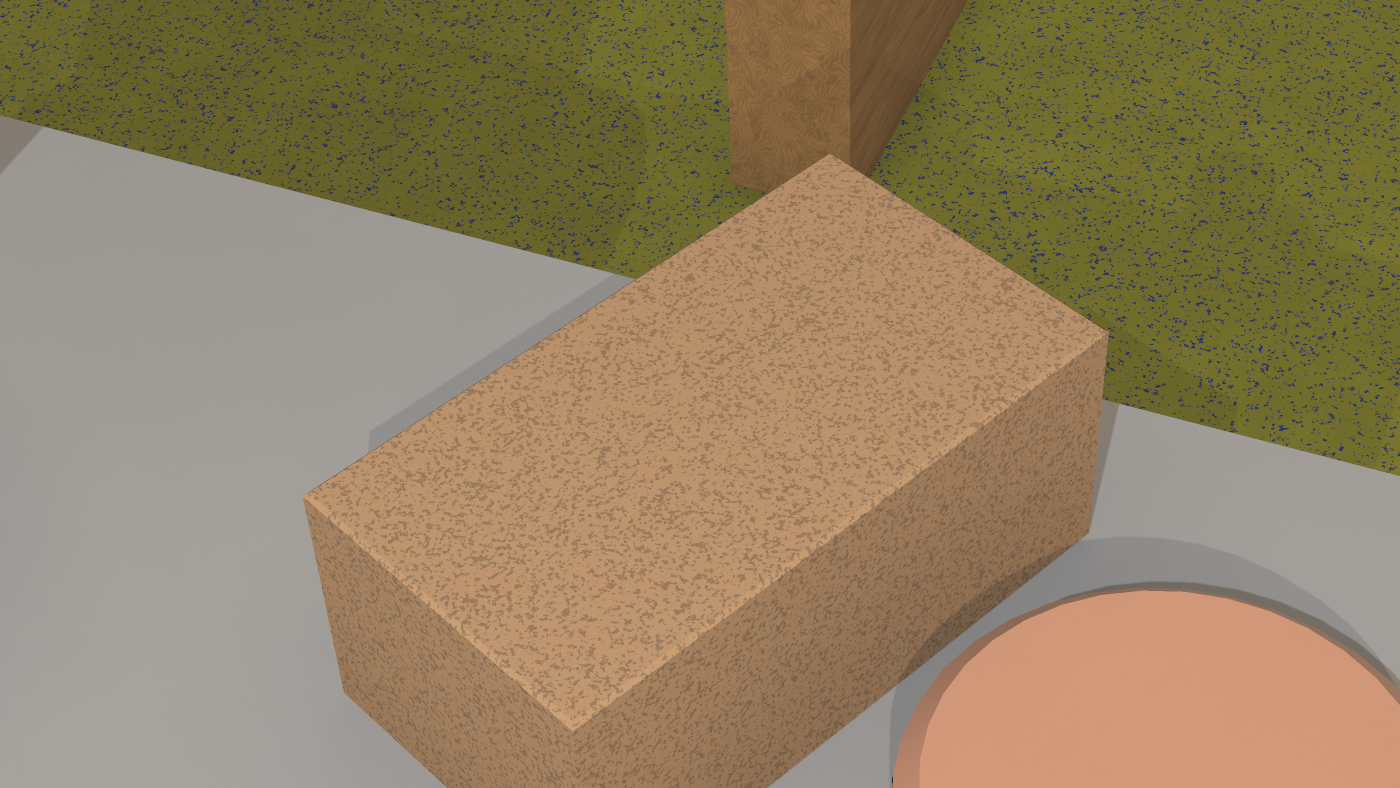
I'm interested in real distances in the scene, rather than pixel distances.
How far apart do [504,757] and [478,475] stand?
4.5 centimetres

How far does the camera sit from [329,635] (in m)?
0.472

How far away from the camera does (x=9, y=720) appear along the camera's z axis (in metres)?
0.461

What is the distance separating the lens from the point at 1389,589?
0.471 metres

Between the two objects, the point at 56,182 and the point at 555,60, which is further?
the point at 555,60

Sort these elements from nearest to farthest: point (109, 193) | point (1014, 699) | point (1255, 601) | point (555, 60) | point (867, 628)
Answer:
point (1014, 699), point (867, 628), point (1255, 601), point (109, 193), point (555, 60)

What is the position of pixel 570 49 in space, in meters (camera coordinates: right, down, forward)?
(-0.095, -0.254, 1.974)

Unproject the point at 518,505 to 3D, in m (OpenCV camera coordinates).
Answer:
(-0.029, 0.018, 0.422)

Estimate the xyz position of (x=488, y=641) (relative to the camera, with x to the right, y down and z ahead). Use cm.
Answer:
(-3.2, 3.7, 40.3)

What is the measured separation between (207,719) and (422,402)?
0.081 m

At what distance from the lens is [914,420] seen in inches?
17.00

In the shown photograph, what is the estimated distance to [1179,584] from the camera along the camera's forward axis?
473 millimetres

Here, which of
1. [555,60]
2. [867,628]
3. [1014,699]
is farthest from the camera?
[555,60]

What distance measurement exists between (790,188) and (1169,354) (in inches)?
50.69

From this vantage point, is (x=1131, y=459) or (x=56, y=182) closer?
(x=1131, y=459)

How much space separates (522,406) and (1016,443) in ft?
0.268

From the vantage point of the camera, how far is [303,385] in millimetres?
516

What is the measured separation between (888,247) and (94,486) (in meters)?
0.156

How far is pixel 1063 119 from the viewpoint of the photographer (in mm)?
1897

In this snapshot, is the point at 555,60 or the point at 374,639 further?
the point at 555,60

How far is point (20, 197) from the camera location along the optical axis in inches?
21.99

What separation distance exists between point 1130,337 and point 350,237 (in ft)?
4.084

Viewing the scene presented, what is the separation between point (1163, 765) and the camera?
403 millimetres
